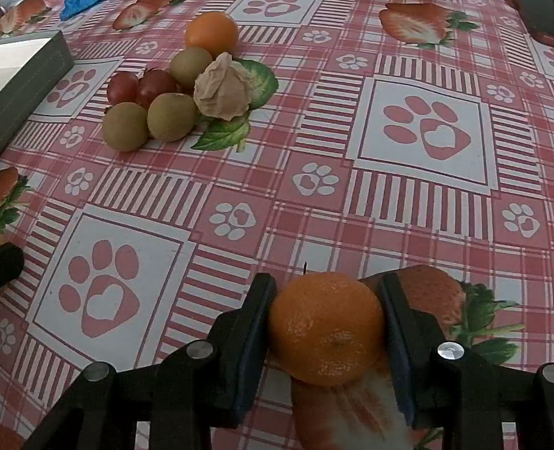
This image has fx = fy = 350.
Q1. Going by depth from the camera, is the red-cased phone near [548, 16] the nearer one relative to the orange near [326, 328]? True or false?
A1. False

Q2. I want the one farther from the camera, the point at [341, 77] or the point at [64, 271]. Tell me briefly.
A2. I think the point at [341, 77].

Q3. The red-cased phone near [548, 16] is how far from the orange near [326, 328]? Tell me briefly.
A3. That's roughly 34.8cm.

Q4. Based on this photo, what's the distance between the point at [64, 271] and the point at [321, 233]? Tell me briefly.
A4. approx 12.2cm

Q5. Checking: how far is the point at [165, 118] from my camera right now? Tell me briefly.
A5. It's 16.1cm away.

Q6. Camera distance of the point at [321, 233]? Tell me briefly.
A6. It's about 14.0cm away.

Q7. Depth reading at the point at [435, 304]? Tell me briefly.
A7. It's 11.9cm away.

